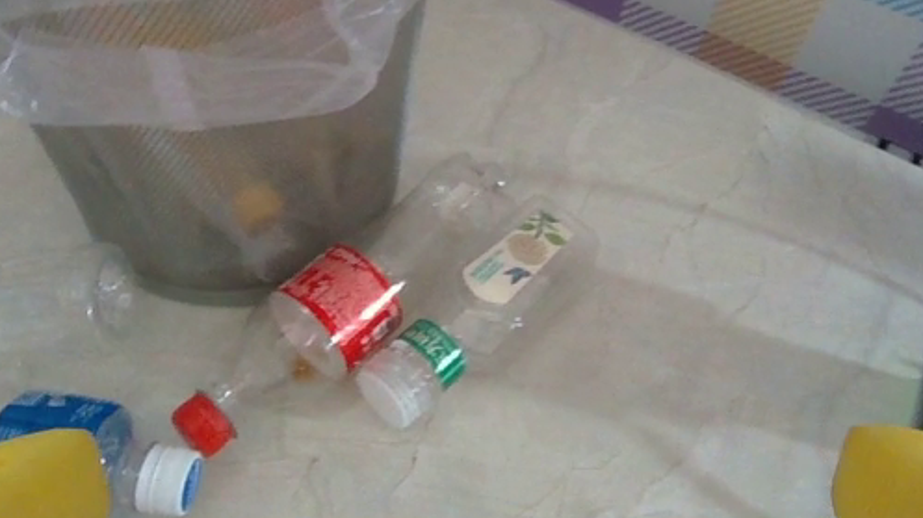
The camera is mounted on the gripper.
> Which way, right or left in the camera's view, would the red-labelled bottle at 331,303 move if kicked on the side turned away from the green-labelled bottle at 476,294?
Right
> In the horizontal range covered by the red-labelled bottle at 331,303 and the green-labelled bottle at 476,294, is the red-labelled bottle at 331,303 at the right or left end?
Left
